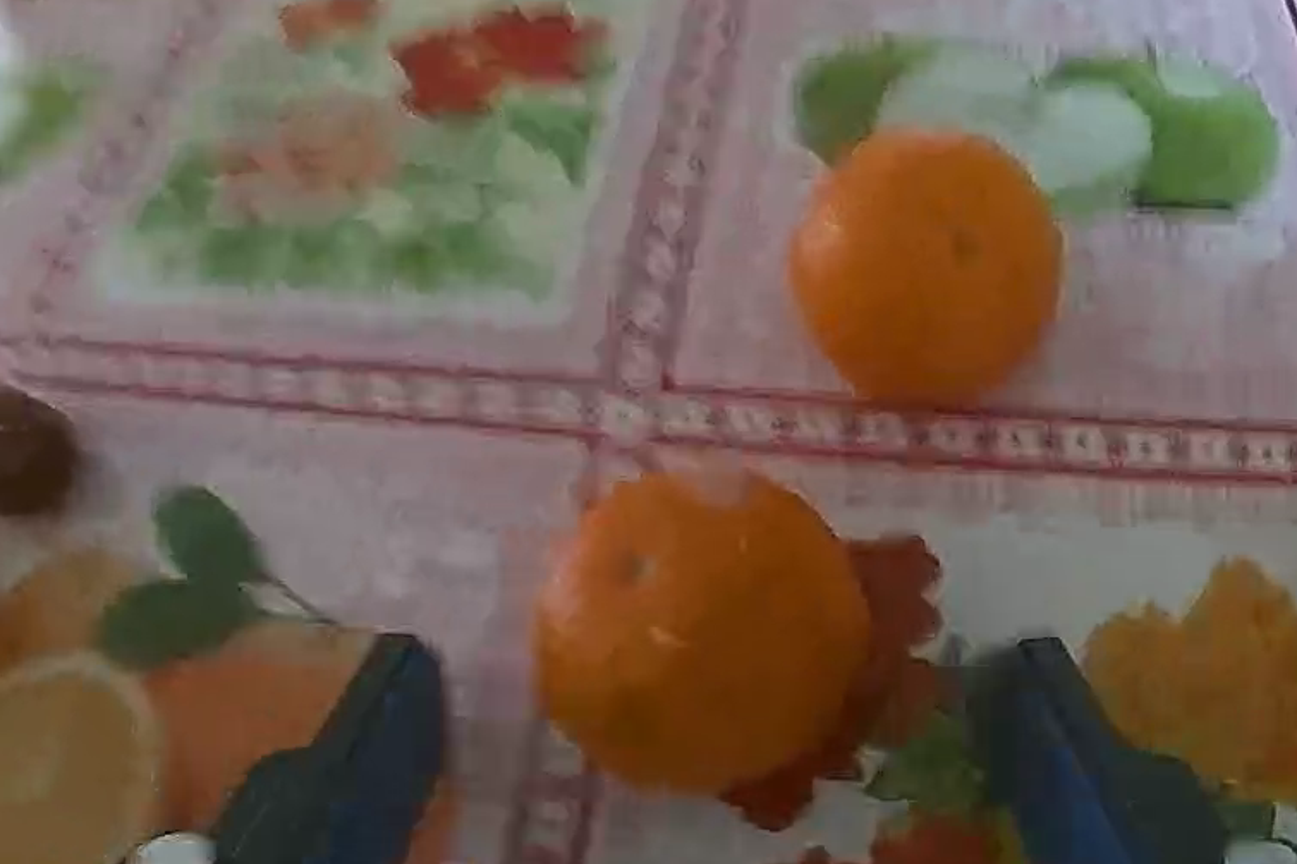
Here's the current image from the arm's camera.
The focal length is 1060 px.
- How wide must the gripper open to fit around the orange at pixel (930, 255)?
1. 3.5 centimeters
2. 1.8 centimeters
3. 2.5 centimeters
- 1
